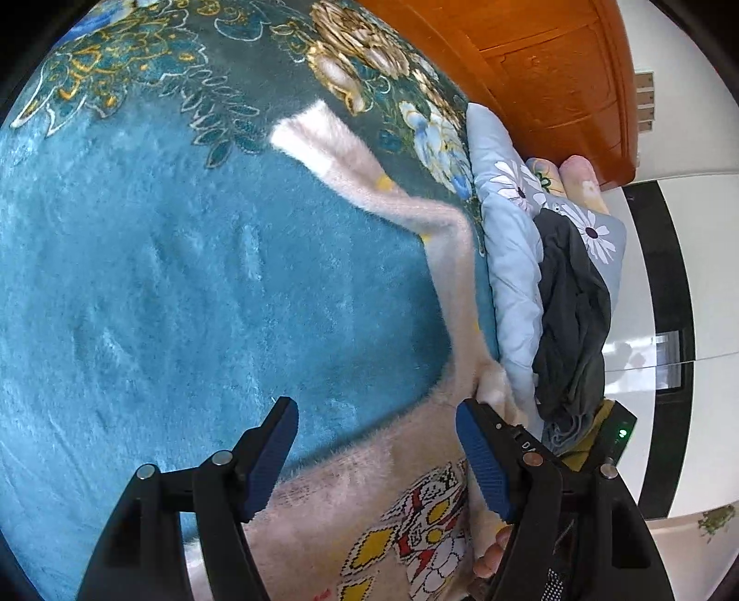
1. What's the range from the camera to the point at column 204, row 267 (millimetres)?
133
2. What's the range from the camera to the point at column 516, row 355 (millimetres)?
402
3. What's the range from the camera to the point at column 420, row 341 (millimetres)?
271
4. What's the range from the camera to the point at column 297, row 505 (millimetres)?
143
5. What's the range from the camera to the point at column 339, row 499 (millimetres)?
165
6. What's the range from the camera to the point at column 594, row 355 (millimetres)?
432
